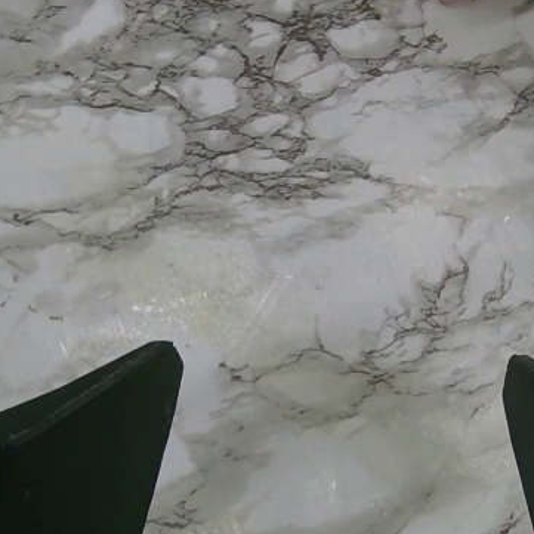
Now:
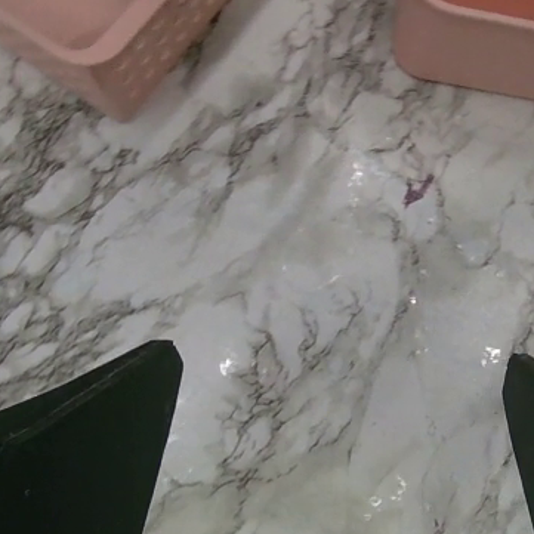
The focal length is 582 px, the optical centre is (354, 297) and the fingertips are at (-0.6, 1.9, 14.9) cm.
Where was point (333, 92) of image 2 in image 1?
out of view
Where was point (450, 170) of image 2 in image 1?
out of view
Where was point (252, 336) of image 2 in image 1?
[452, 260]
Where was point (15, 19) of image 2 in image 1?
out of view
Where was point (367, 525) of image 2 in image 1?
[456, 481]
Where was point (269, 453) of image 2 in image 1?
[411, 369]
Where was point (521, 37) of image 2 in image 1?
out of view
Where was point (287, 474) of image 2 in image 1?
[415, 395]
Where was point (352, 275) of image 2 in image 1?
out of view
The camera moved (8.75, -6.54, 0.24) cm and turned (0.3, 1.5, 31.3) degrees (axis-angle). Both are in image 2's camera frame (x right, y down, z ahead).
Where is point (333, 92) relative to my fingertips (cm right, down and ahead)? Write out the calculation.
Match in image 1: out of view, so can't triangulate
Depth by eye ≈ 36.0 cm
Right of the camera = (x - centre x) × depth / focal length = (333 - 354) × 36.0 / 582 = -1.3 cm
Down from the camera = (y - centre y) × depth / focal length = (92 - 297) × 36.0 / 582 = -12.7 cm
Offset = (right, down, depth) - fingertips = (-1.3, -12.7, 36.0) - (-0.6, 1.9, 14.9) = (-0.7, -14.6, 21.1) cm
If I closed now, would that point be between the fingertips? no
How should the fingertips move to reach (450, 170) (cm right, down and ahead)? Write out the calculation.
Match in image 1: out of view, so can't triangulate
Depth by eye ≈ 36.4 cm
Right of the camera = (x - centre x) × depth / focal length = (450 - 354) × 36.4 / 582 = 6.0 cm
Down from the camera = (y - centre y) × depth / focal length = (170 - 297) × 36.4 / 582 = -7.9 cm
Offset = (right, down, depth) - fingertips = (6.0, -7.9, 36.4) - (-0.6, 1.9, 14.9) = (6.6, -9.8, 21.5) cm
If I closed now, would that point be between the fingertips? no
